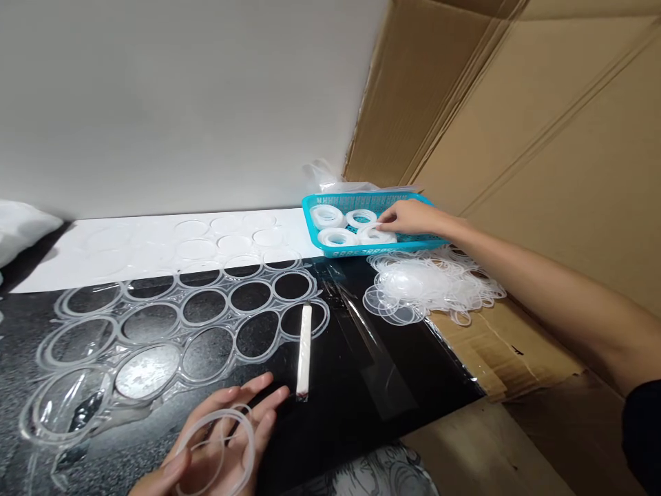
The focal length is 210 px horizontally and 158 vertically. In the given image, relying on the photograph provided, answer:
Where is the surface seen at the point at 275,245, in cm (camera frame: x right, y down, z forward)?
(-10.4, -0.8, 40.7)

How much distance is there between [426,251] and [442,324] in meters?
0.179

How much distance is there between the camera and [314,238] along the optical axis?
358 mm

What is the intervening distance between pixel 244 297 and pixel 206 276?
82 millimetres

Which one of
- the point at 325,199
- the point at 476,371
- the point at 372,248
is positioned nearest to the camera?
the point at 476,371

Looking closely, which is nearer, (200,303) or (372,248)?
(200,303)

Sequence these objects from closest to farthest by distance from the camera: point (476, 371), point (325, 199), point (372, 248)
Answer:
point (476, 371), point (372, 248), point (325, 199)

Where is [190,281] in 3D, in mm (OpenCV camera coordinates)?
(-212, 66, 328)

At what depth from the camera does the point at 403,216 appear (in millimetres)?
347

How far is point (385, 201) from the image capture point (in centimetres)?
50.3

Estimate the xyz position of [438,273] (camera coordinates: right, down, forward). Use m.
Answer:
(0.177, 0.056, 0.352)

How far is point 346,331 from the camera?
300mm

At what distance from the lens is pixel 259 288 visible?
330mm

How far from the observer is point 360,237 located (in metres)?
0.407

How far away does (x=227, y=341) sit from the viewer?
27.0 centimetres

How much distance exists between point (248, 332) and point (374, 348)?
167mm

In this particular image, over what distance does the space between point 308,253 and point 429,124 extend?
39.1 cm

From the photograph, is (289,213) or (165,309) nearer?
(165,309)

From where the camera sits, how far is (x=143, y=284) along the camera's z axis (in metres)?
0.313

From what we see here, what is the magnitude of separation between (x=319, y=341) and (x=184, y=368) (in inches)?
6.06

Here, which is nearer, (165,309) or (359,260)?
(165,309)

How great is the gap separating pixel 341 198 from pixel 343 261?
0.630 ft

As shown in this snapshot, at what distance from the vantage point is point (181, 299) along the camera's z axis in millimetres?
303
